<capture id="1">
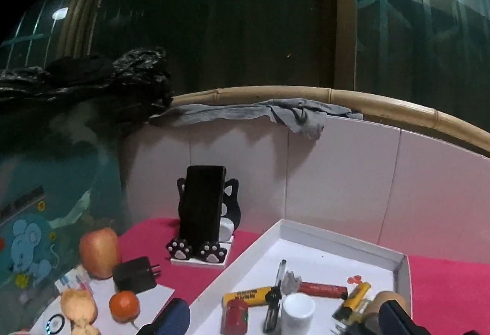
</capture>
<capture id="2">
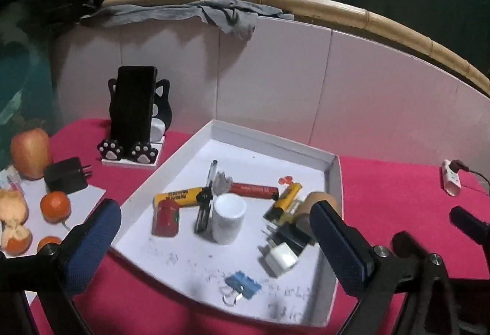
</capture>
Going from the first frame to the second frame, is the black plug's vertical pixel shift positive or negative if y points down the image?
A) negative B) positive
A
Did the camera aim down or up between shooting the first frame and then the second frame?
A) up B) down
B
